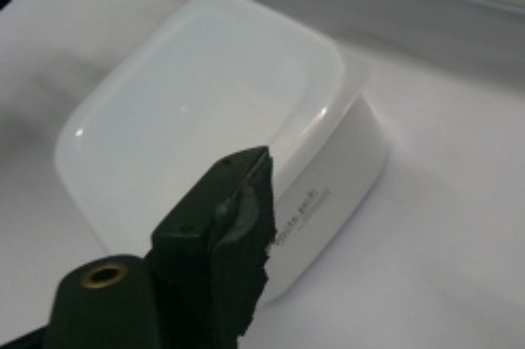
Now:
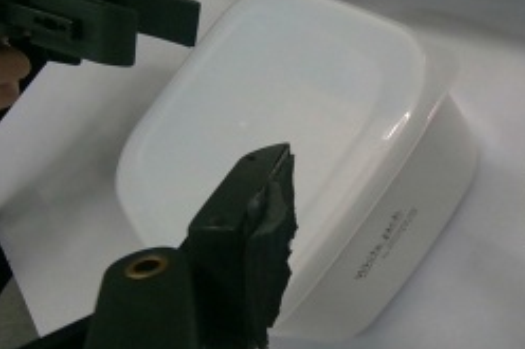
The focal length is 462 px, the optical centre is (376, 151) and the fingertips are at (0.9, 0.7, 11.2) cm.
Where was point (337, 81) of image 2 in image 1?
[269, 80]
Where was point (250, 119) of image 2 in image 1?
[192, 106]
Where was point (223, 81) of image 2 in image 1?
[167, 72]
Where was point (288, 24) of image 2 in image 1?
[232, 28]
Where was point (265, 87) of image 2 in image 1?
[206, 80]
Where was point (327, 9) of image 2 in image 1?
[266, 18]
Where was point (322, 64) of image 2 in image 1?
[258, 65]
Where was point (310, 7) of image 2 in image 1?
[251, 15]
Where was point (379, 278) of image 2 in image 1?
[295, 247]
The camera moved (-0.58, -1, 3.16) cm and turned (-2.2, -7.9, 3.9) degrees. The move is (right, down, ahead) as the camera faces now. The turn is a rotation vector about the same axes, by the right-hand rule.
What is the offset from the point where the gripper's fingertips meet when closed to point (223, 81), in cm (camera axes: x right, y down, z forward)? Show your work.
Match in image 1: (167, 72)
Lens distortion: small
Without the rotation = (167, 72) rotated by (2.2, 7.9, -3.9) degrees = (233, 70)
Parallax in y = 70 − 81 = -11 px
Pixels from centre = 70 − 151 = -81 px
Depth = (focal length × move down − pixels from centre × move ahead) / parallax = (462 × (-1) − (-81) × 3.16) / (-11) = (-462 − (-255.96)) / (-11) = -206.04 / (-11) = 18.7 cm
Right of the camera = (x − centre x) × depth / focal length = (223 − 376) × 18.7 / 462 = -6.2 cm
Down from the camera = (y − centre y) × depth / focal length = (81 − 151) × 18.7 / 462 = -2.8 cm
Offset = (right, down, depth) − fingertips = (-6.2, -2.8, 18.7) − (0.9, 0.7, 11.2) = (-7.1, -3.5, 7.5) cm
If I closed now, would that point be between the fingertips? no
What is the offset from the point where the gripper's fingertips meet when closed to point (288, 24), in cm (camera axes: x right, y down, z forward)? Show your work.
Match in image 1: (232, 28)
Lens distortion: small
Without the rotation = (232, 28) rotated by (2.2, 7.9, -3.9) degrees = (290, 21)
Parallax in y = 21 − 24 = -3 px, too small to triangulate
Estimated depth ≈ 18.1 cm
Right of the camera = (x − centre x) × depth / focal length = (288 − 376) × 18.1 / 462 = -3.4 cm
Down from the camera = (y − centre y) × depth / focal length = (24 − 151) × 18.1 / 462 = -5.0 cm
Offset = (right, down, depth) − fingertips = (-3.4, -5.0, 18.1) − (0.9, 0.7, 11.2) = (-4.3, -5.7, 6.9) cm
If I closed now, would that point be between the fingertips? no
